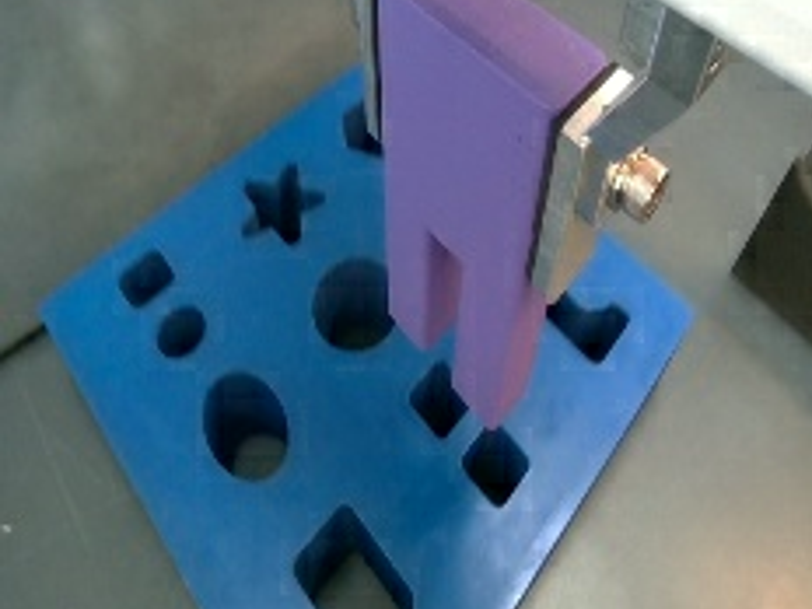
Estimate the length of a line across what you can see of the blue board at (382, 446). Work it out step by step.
Actual size ≈ 24.0 cm
Endpoints: (94, 262), (548, 553)
Size in the image = √((548 - 94)² + (553 - 262)²) = 539 px
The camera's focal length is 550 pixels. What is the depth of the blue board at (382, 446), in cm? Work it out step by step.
Distance = focal length × actual size / size in the image = 550 × 24.0 / 539 = 24.5 cm
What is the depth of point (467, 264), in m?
0.154
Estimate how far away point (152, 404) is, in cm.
23.9
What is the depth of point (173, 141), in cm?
34.8
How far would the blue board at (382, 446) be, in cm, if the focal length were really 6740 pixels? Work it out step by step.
Distance = focal length × actual size / size in the image = 6740 × 24.0 / 539 = 300.1 cm
